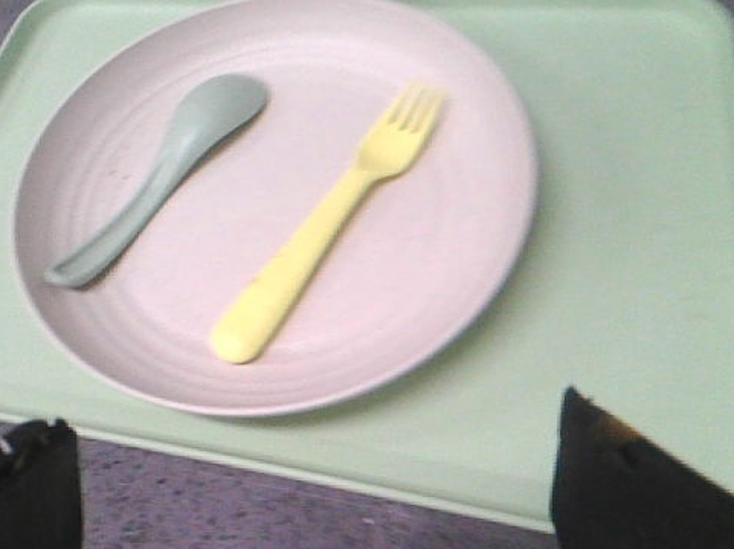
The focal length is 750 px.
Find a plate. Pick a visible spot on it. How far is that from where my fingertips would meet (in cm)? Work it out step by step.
Where the fingertips would meet: at (314, 469), depth ≈ 11.7 cm
Plate: at (424, 256), depth ≈ 31.4 cm
Forward = object depth - fingertip depth = 31.4 - 11.7 = 19.7 cm
Right of the fingertips ≈ 5.1 cm
Down from the fingertips ≈ -3.4 cm
Total distance = √(forward² + right² + down²) = √(19.7² + 5.1² + (-3.4)²) = 20.6 cm
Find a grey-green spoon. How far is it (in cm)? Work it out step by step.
Pixel: (225, 104)
Edge pixels: (49, 282), (249, 76)
Size in the image = √((249 - 49)² + (282 - 76)²) = 287 px
Physical size ≈ 13.9 cm
Distance from the camera = focal length · physical size / size in the image = 750 · 13.9 / 287 = 36.3 cm
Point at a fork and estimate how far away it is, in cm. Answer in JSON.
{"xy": [394, 142], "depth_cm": 34.2}
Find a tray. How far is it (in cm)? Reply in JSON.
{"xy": [638, 299], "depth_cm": 28.7}
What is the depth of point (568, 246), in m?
0.305
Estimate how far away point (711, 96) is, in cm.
33.0
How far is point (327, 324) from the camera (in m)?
0.303
